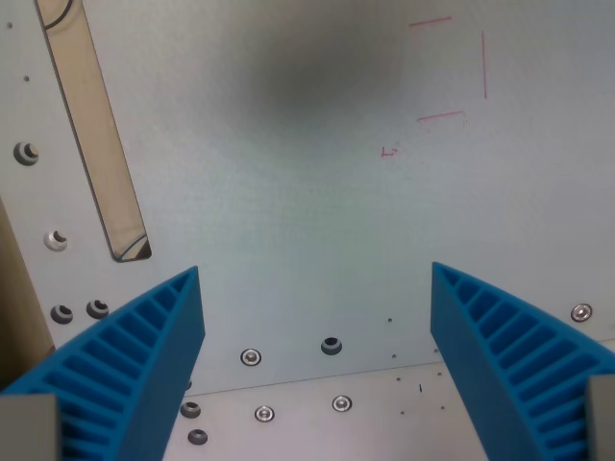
[request] what depth is the pale grey metal tabletop at (307,230) at
I need it in m. Just the number.
[reply] 0.356
[request] Guess how far pixel (346,284) is from the lens. I need it in m. Just the number.
[reply] 0.371
[request] Guess how far pixel (392,110) is from the lens. I need it in m. Just the number.
[reply] 0.328
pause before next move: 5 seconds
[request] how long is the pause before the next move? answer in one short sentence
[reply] the pause is 5 seconds.
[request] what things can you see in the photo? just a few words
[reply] metal surface, screws and holes, tan strip, blue gripper fingers, red marks
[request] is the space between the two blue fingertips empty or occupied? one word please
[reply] empty
[request] The tan slotted strip at (96,134) is how far from the camera? I need it in m. Just the number.
[reply] 0.329
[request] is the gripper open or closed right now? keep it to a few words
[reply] it's open
